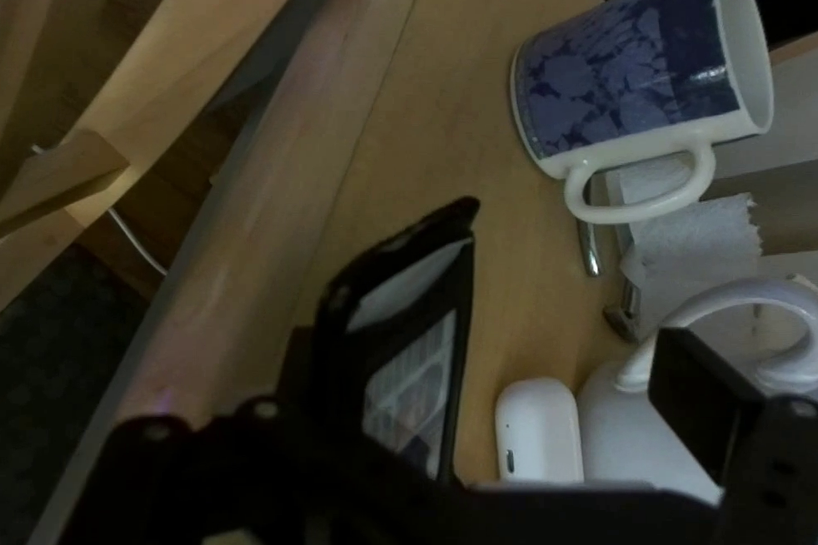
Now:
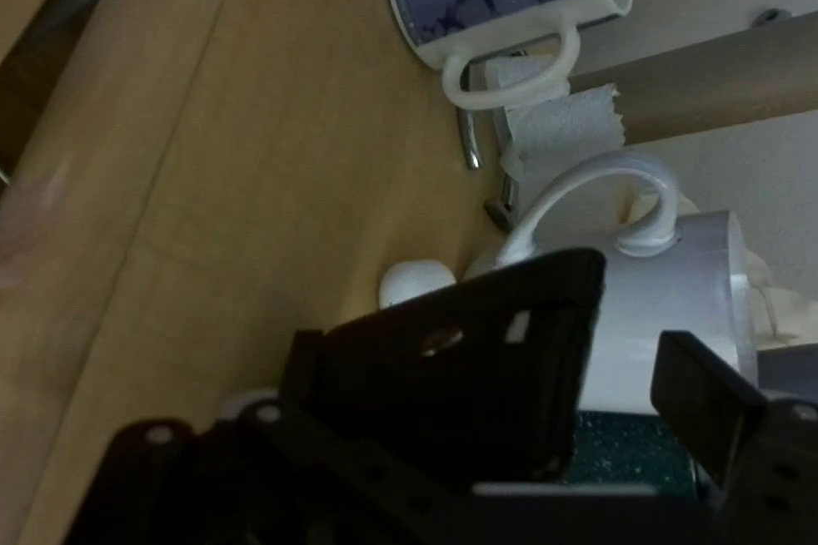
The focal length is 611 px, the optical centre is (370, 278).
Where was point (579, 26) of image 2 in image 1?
[714, 144]
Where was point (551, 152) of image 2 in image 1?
[678, 260]
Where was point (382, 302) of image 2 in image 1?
[498, 426]
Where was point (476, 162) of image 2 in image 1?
[595, 268]
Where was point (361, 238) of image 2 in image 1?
[479, 353]
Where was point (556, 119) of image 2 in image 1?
[683, 227]
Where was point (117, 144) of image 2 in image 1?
[261, 275]
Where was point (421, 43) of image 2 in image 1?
[544, 156]
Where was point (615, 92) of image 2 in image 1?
[751, 203]
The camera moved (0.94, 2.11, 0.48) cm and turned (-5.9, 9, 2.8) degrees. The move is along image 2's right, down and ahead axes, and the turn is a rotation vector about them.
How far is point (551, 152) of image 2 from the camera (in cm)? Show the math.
In image 1: (678, 260)
Lens distortion: small
With the camera's turn undone = (678, 260) rotated by (5.9, -9, -2.8) degrees = (565, 188)
Shift in y = 188 - 152 = 36 px
Pixels from centre = 188 - 278 = -90 px
Depth = (focal length * move down - pixels from centre * move ahead) / shift = (611 * 2.11 - (-90) * 0.48) / 36 = (1289.21 - (-43.2)) / 36 = 1332.41 / 36 = 37.0 cm
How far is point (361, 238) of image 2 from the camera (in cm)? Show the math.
In image 1: (479, 353)
Lens distortion: small
With the camera's turn undone = (479, 353) rotated by (5.9, -9, -2.8) degrees = (383, 286)
Shift in y = 286 - 238 = 48 px
Pixels from centre = 286 - 278 = 8 px
Depth = (focal length * move down - pixels from centre * move ahead) / shift = (611 * 2.11 - 8 * 0.48) / 48 = (1289.21 - 3.84) / 48 = 1285.37 / 48 = 26.8 cm
